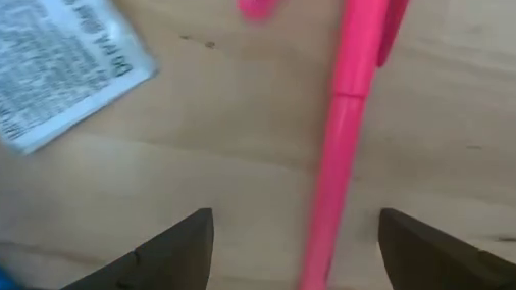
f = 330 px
In which direction, right or left, would the white printed tag located at (47, 56) travel across the frame if it were brought toward the middle? right
Someone who gets it wrong says the white printed tag located at (47, 56) is on which side of the gripper in the camera view, left or right? right
